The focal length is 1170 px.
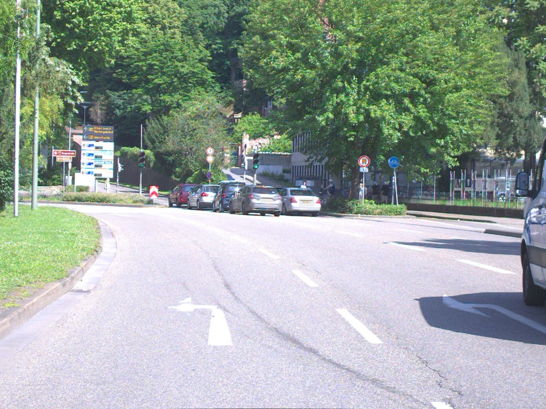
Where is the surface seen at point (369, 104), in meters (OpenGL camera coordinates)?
(4.76, 4.91, -58.02)

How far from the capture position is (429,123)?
59610mm

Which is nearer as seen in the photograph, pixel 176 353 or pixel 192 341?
pixel 176 353

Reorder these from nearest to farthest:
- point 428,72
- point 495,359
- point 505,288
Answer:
point 495,359, point 505,288, point 428,72

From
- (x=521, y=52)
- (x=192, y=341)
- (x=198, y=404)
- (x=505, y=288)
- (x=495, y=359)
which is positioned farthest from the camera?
(x=521, y=52)

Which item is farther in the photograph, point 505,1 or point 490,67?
point 505,1

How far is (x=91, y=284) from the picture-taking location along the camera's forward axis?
1742 cm

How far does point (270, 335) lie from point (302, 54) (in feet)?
161

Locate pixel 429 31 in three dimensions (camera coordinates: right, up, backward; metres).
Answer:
(8.44, 9.29, -63.14)

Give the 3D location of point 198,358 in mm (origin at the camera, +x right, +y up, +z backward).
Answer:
(-644, -1318, -10031)

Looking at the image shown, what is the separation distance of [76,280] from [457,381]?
8.44 m

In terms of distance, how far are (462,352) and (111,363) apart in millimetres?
3110

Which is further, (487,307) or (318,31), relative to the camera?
(318,31)

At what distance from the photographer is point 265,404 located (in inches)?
317

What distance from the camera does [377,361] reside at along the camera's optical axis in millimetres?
9954

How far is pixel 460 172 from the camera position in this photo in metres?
73.7

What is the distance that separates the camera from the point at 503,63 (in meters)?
61.8

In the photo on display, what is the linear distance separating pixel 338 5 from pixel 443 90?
7.04m

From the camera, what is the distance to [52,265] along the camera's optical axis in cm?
1738

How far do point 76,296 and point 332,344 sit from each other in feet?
18.7

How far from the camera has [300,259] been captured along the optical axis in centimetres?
2246

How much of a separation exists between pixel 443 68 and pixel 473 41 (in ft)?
11.0

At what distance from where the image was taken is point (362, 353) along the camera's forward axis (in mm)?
10468
